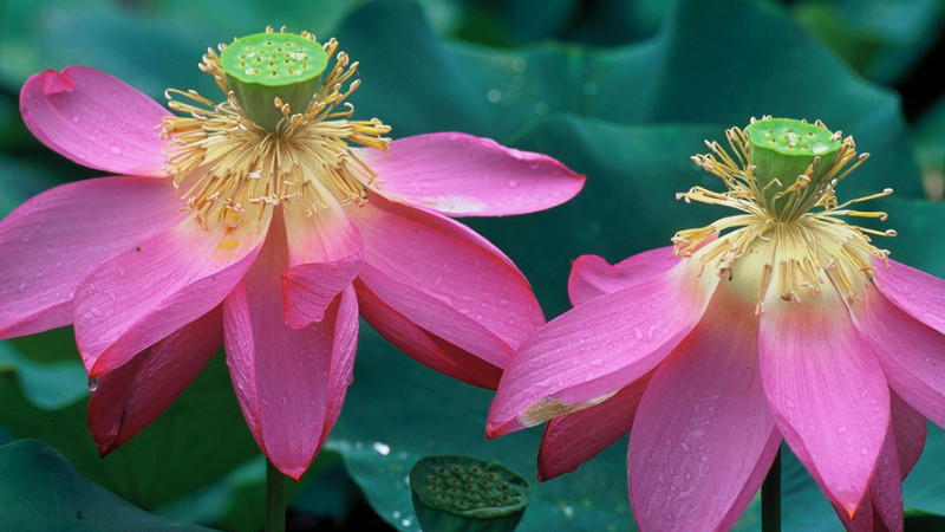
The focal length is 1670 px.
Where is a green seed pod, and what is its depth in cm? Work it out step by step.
Position in the image: (273, 75)
Opposite edges: (229, 85), (327, 60)
Apparent size = √((327 − 229)² + (85 − 60)²) = 101 px
Real size ≈ 3.3 cm
Depth = focal length × real size ÷ apparent size = 1670 × 3.3 ÷ 101 = 54.6 cm
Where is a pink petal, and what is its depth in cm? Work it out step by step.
Position in the image: (287, 361)
Opposite edges: (275, 216), (299, 477)
Apparent size = √((299 − 275)² + (477 − 216)²) = 262 px
Real size ≈ 7.7 cm
Depth = focal length × real size ÷ apparent size = 1670 × 7.7 ÷ 262 = 49.1 cm
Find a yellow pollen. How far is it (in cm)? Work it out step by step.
Position in the image: (266, 157)
Opposite edges: (167, 160), (389, 131)
Apparent size = √((389 − 167)² + (160 − 131)²) = 224 px
Real size ≈ 7.3 cm
Depth = focal length × real size ÷ apparent size = 1670 × 7.3 ÷ 224 = 54.4 cm
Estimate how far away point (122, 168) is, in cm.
54.8
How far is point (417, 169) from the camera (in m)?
0.569
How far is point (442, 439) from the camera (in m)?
0.660
